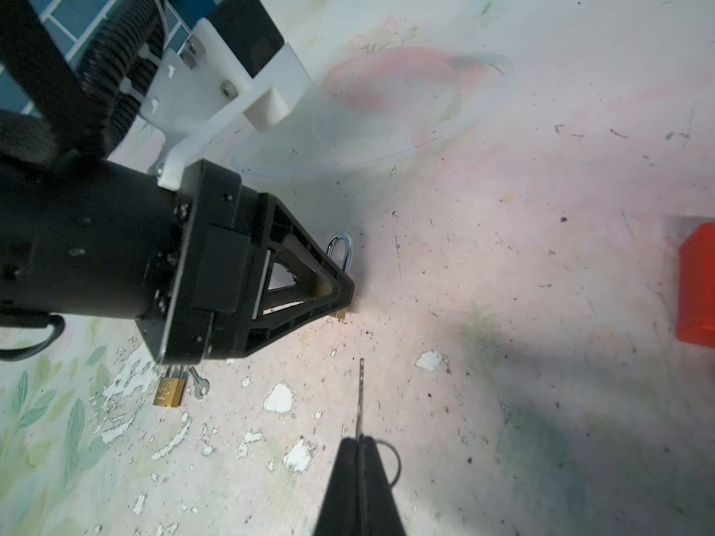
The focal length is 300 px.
What's the camera depth reading for pixel (58, 389) in meters?
Answer:
0.295
is the thin key @ (361, 394) closer than 0.09 m to the camera
Answer:
Nope
please estimate depth for pixel (57, 279)
I need it in meters.
Answer:
0.094
